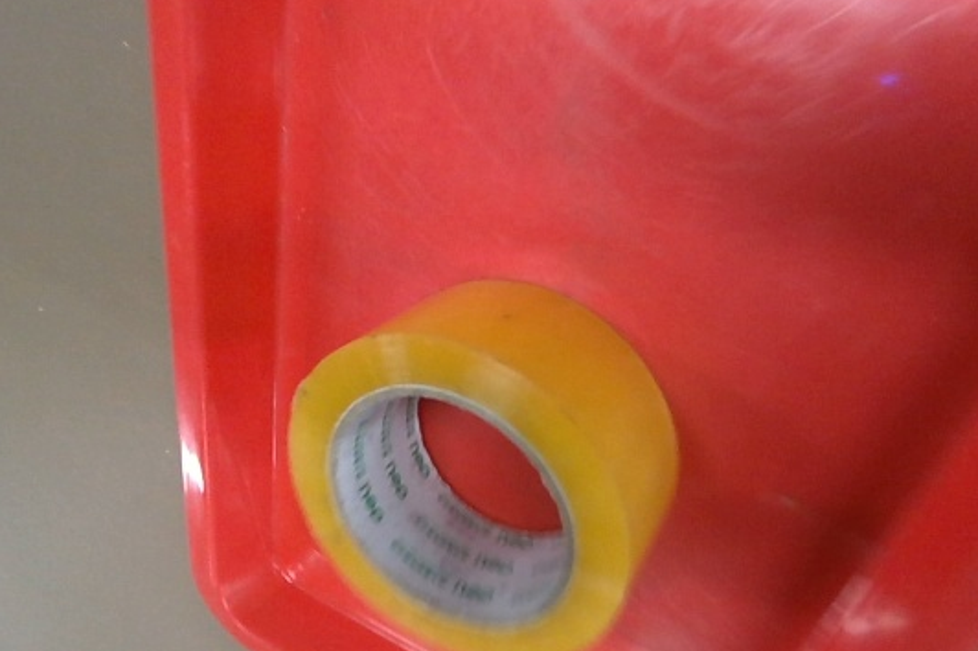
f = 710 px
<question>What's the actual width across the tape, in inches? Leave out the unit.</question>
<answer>4.7</answer>
